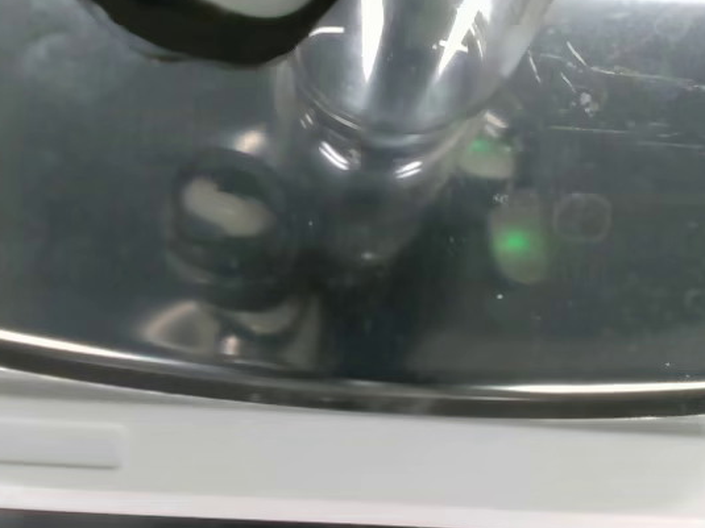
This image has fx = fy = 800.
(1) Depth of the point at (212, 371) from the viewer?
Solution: 153 millimetres.
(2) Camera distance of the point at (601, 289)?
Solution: 166 millimetres.
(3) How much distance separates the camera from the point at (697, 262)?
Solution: 170 millimetres.
